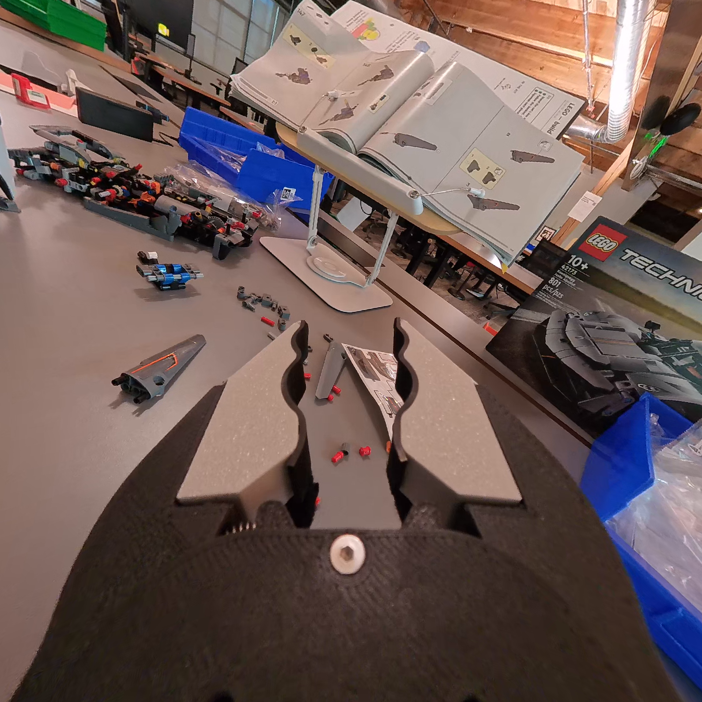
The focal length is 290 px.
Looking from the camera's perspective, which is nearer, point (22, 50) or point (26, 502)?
point (26, 502)

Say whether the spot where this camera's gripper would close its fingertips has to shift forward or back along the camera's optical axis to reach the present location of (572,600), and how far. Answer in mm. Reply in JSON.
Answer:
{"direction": "back", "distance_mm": 105}

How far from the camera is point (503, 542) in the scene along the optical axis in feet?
0.180

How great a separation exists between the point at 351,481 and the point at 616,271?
18.79 inches

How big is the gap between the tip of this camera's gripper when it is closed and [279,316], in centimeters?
23.0

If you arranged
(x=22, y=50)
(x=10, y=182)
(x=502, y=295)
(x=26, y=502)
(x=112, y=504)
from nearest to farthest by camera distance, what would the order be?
1. (x=112, y=504)
2. (x=26, y=502)
3. (x=10, y=182)
4. (x=22, y=50)
5. (x=502, y=295)

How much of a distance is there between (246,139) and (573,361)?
887 millimetres

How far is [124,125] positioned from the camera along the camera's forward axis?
63.1 cm

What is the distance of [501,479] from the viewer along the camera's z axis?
0.215 ft

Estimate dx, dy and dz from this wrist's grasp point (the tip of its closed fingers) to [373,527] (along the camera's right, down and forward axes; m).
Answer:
(0.016, 0.141, 0.059)

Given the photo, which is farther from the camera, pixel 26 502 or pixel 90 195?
pixel 90 195

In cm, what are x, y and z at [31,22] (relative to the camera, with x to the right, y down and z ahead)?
(-123.4, -126.7, 113.7)

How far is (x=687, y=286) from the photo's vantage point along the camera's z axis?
0.377 meters

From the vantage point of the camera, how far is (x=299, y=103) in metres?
0.444

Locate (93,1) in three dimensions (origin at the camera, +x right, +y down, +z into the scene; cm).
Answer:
(-306.3, -414.9, 349.7)

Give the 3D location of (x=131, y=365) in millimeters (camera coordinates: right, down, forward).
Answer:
(-170, 11, 228)

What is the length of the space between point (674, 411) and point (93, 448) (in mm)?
622

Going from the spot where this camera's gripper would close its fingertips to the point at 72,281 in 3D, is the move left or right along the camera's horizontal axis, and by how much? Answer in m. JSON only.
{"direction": "left", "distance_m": 0.253}

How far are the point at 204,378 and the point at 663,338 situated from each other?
56.7 cm

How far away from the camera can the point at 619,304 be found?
1.391 ft

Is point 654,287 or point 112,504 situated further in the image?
point 654,287

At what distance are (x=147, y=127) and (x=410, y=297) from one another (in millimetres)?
698

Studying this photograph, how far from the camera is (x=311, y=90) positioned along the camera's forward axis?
45.0 cm

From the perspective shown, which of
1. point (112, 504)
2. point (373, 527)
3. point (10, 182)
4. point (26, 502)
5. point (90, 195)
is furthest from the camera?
point (90, 195)

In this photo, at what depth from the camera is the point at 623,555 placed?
0.730ft

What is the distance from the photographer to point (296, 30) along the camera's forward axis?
0.462 meters

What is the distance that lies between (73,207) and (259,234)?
0.811 feet
